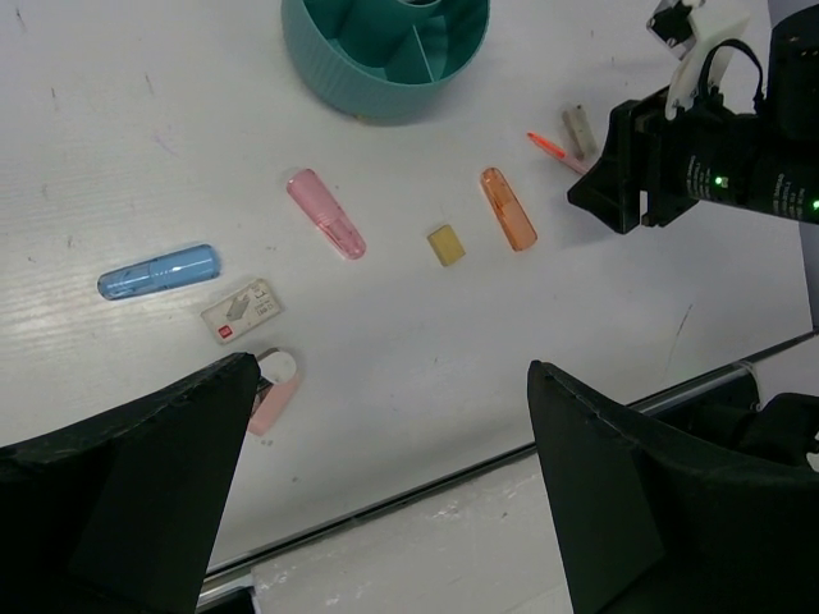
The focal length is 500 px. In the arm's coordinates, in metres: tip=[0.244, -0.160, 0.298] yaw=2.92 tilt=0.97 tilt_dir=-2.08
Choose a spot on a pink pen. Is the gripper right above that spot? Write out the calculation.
Pink pen: at (305, 186)
Where the gripper would land: (271, 341)
Gap right in the image ≈ 0.022 m
Gap up in the image ≈ 0.128 m
Image right, in the arm's axes = (cos(yaw), sin(yaw)) = (cos(2.92), sin(2.92)) = (-0.976, 0.220)
Image up, in the arm's axes = (-sin(yaw), cos(yaw)) = (-0.220, -0.976)
Move = gap right · image right + gap up · image up = 0.022 · (-0.976, 0.220) + 0.128 · (-0.220, -0.976) = (-0.050, -0.120) m
Target = tip + move = (0.244, -0.160) + (-0.050, -0.120) = (0.194, -0.280) m
Length of the move = √((-0.050)² + (-0.120)²) = 0.130 m
Lined up (within 0.02 m)? 0.130 ≥ 0.02, so no
